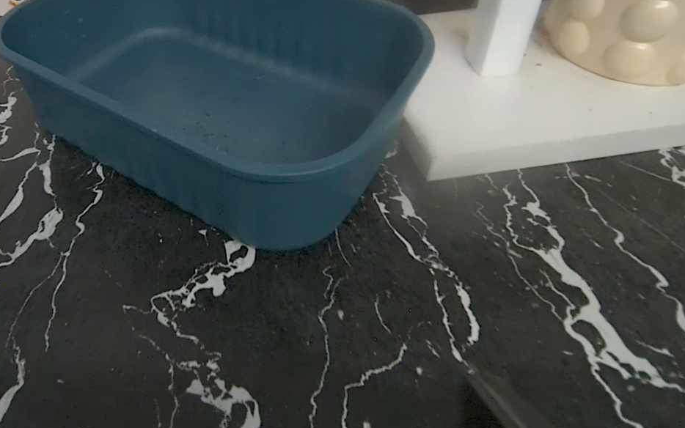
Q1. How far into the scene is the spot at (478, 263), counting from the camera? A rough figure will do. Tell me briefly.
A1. Approximately 10 inches.

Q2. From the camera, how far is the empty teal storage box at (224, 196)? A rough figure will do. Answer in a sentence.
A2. The empty teal storage box at (224, 196) sits about 9 inches away.

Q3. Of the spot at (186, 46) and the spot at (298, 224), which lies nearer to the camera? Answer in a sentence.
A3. The spot at (298, 224) is nearer.

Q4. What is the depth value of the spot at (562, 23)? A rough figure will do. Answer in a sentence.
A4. The depth is 14 inches.

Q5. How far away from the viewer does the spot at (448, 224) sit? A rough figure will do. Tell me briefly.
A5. Depth: 11 inches.

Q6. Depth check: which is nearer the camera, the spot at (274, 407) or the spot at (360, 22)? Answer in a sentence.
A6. The spot at (274, 407) is in front.

